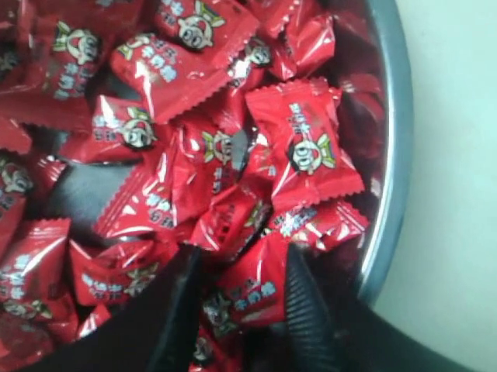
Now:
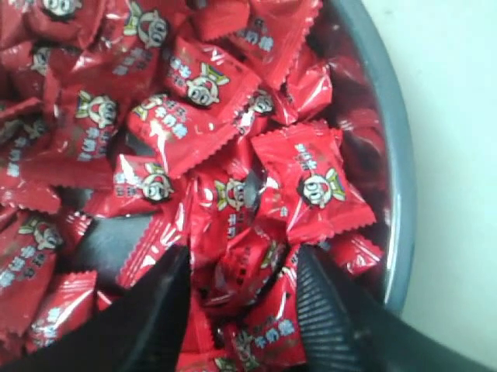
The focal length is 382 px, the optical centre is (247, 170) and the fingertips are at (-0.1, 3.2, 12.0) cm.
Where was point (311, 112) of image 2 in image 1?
[311, 67]
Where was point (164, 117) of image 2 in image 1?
[151, 57]
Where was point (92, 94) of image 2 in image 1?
[71, 26]
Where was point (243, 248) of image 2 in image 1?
[227, 206]
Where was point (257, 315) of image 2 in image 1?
[237, 274]
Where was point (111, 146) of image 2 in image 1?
[91, 87]
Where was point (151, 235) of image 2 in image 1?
[132, 185]
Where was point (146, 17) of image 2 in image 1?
out of view
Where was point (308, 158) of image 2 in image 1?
[302, 121]
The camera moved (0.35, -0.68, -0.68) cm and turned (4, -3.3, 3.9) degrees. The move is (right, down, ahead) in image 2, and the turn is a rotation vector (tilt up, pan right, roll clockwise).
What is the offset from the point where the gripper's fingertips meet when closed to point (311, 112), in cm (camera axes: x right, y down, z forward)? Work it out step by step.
In image 1: (311, 67)
Lens distortion: small
Without the rotation = (311, 67) rotated by (-4, 3.3, -3.9) degrees = (326, 89)
Shift in y = 89 - 112 = -23 px
Pixels from centre = 89 - 170 = -81 px
Depth = (focal length * move down - pixels from centre * move ahead) / shift = (382 * (-0.68) - (-81) * (-0.68)) / (-23) = (-259.76 - 55.08) / (-23) = -314.84 / (-23) = 13.7 cm
Right of the camera = (x - centre x) * depth / focal length = (311 - 247) * 13.7 / 382 = 2.3 cm
Down from the camera = (y - centre y) * depth / focal length = (112 - 170) * 13.7 / 382 = -2.1 cm
Offset = (right, down, depth) - fingertips = (2.3, -2.1, 13.7) - (-0.1, 3.2, 12.0) = (2.4, -5.3, 1.7) cm
Would the fingertips close on that exact spot? no
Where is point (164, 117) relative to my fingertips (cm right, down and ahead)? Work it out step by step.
In image 1: (151, 57)
Lens distortion: small
Without the rotation = (151, 57) rotated by (-4, 3.3, -3.9) degrees = (169, 93)
Shift in y = 93 - 117 = -24 px
Pixels from centre = 93 - 170 = -77 px
Depth = (focal length * move down - pixels from centre * move ahead) / shift = (382 * (-0.68) - (-77) * (-0.68)) / (-24) = (-259.76 - 52.36) / (-24) = -312.12 / (-24) = 13.0 cm
Right of the camera = (x - centre x) * depth / focal length = (164 - 247) * 13.0 / 382 = -2.8 cm
Down from the camera = (y - centre y) * depth / focal length = (117 - 170) * 13.0 / 382 = -1.8 cm
Offset = (right, down, depth) - fingertips = (-2.8, -1.8, 13.0) - (-0.1, 3.2, 12.0) = (-2.7, -5.0, 1.0) cm
Would the fingertips close on that exact spot? no
